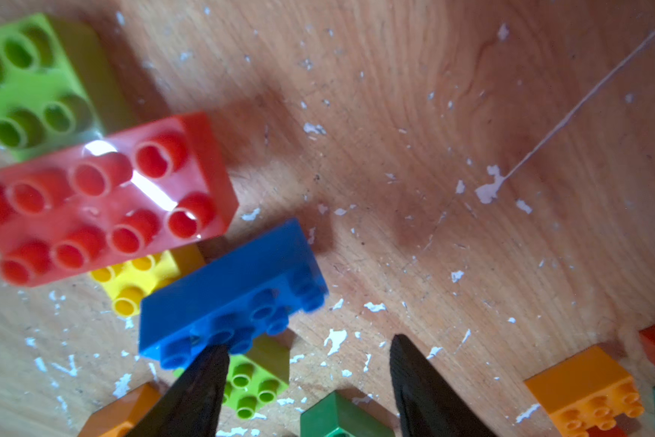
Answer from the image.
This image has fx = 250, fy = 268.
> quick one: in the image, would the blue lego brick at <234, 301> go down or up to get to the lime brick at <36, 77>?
up
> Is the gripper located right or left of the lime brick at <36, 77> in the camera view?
right
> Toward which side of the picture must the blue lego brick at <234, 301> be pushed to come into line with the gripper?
right
